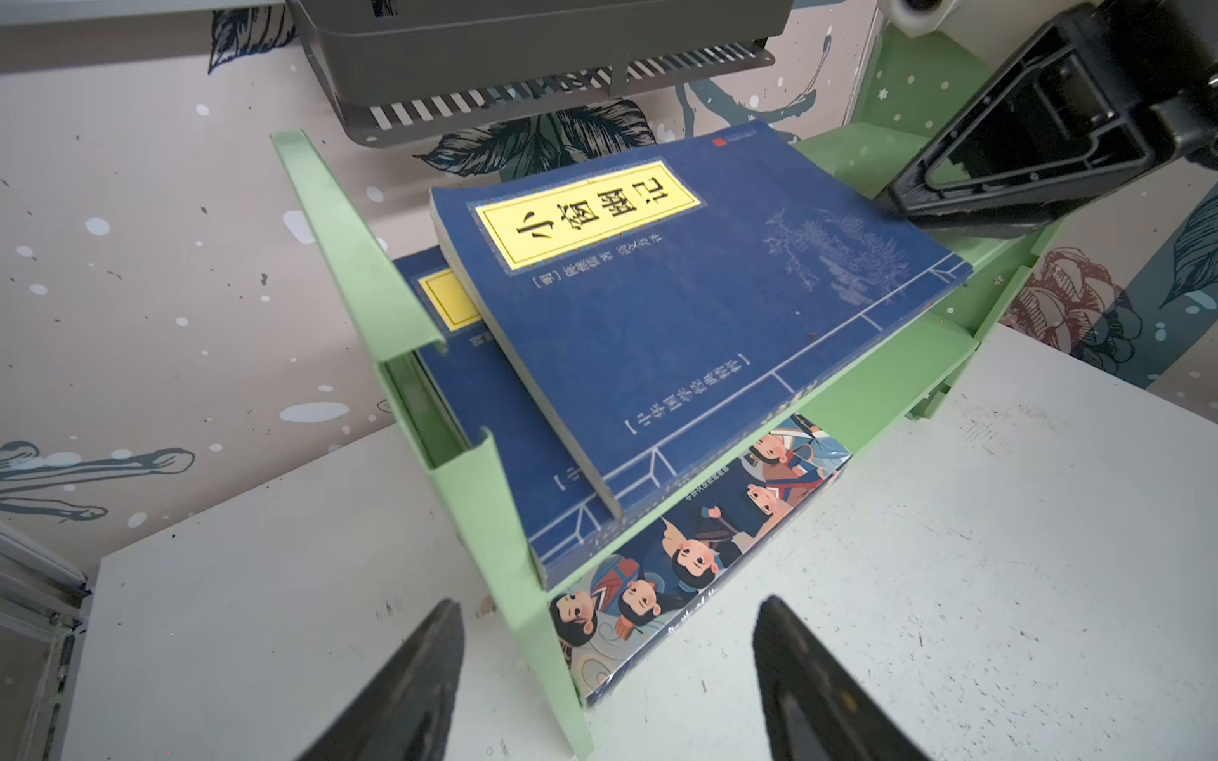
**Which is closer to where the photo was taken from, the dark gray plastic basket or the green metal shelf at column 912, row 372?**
the dark gray plastic basket

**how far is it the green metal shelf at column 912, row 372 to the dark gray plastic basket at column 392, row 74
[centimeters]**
47.1 cm

